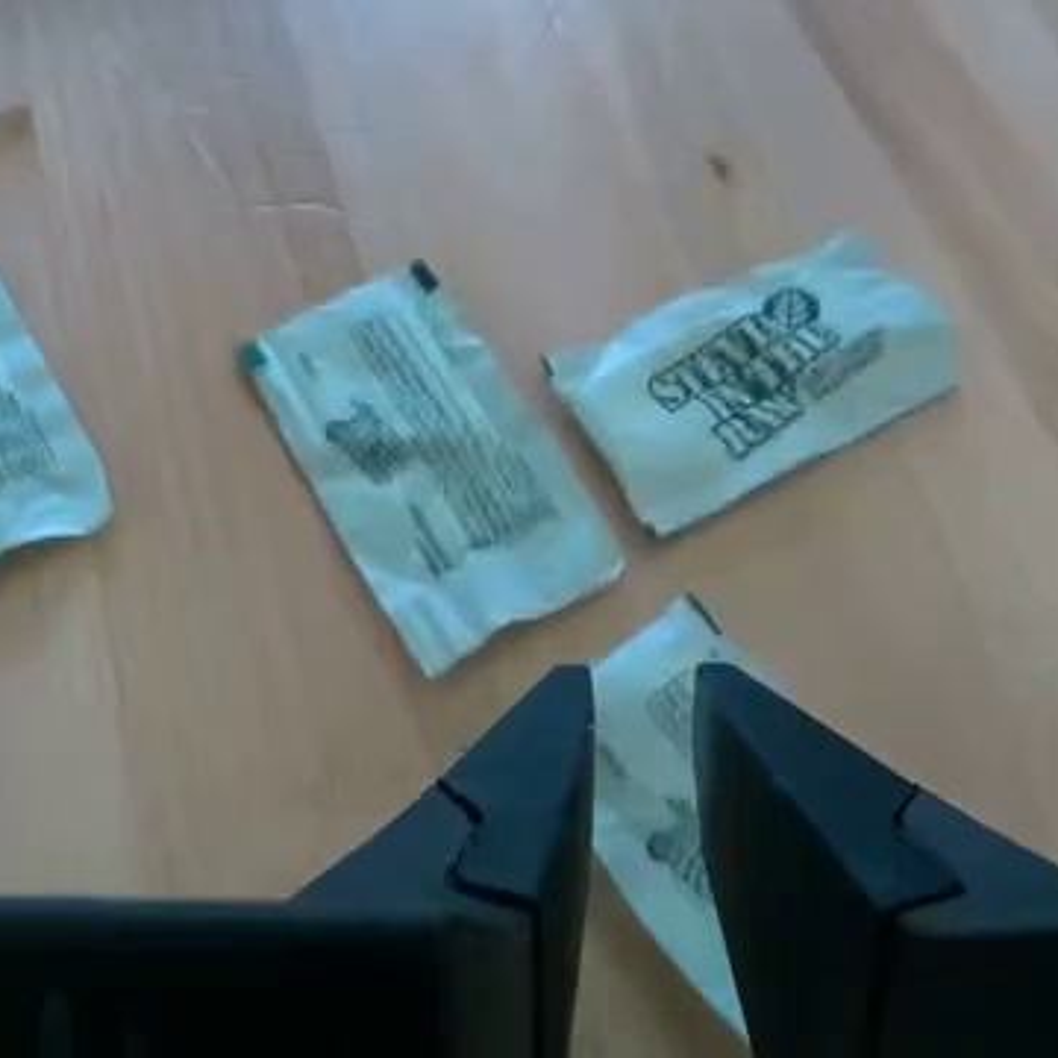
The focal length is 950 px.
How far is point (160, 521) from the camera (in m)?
0.132
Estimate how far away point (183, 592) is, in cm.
12.8
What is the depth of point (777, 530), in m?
0.136
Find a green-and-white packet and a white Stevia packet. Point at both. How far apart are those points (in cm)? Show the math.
Green-and-white packet: pixel (648, 847), depth ≈ 11.6 cm
White Stevia packet: pixel (797, 354), depth ≈ 14.6 cm
Offset in the image plane ≈ 7.1 cm
Depth offset = 14.6 − 11.6 = 3.0 cm
Distance = √(offset in the image plane² + depth offset²) = √(7.1² + 3.0²) = 7.7 cm
